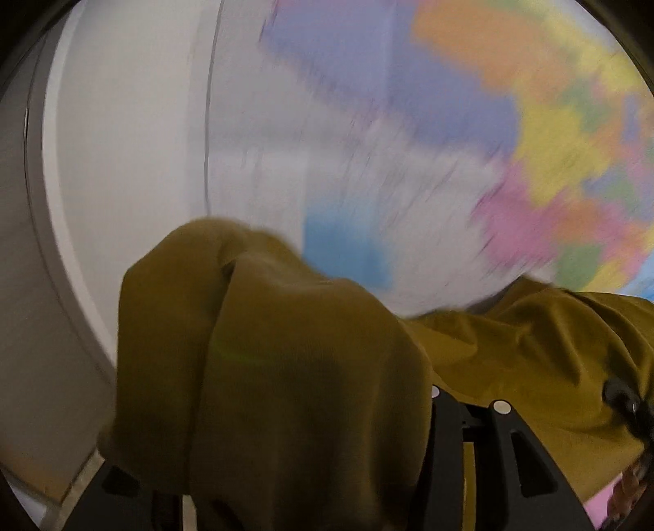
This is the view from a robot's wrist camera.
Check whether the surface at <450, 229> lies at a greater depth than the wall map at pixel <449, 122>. yes
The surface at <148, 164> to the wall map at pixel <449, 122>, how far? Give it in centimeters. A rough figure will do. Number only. 41
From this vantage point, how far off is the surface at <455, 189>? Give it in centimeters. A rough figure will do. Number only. 21
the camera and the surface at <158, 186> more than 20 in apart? no
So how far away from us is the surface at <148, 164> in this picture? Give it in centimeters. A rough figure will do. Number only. 30
